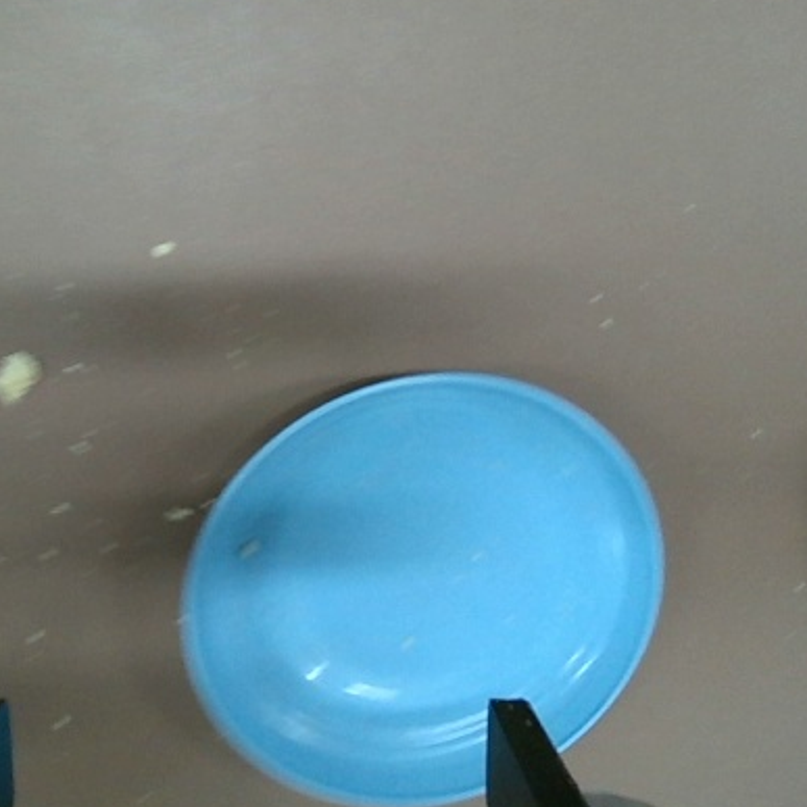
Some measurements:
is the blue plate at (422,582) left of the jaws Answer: no
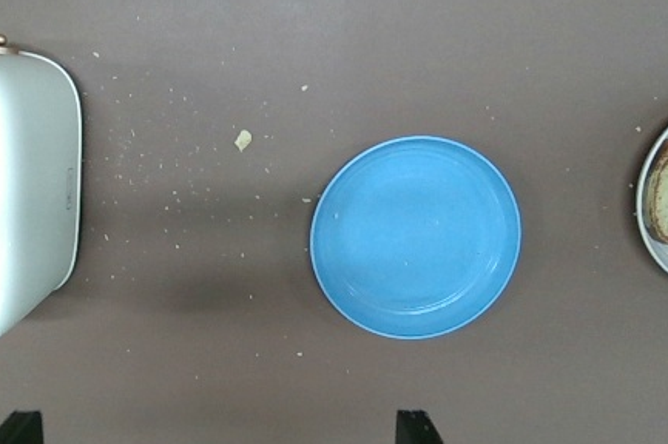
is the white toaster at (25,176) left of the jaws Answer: yes
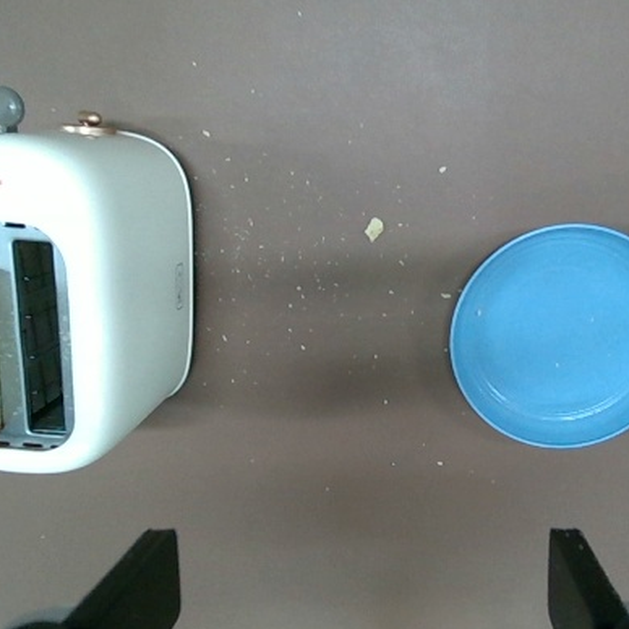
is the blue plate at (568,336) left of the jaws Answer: no
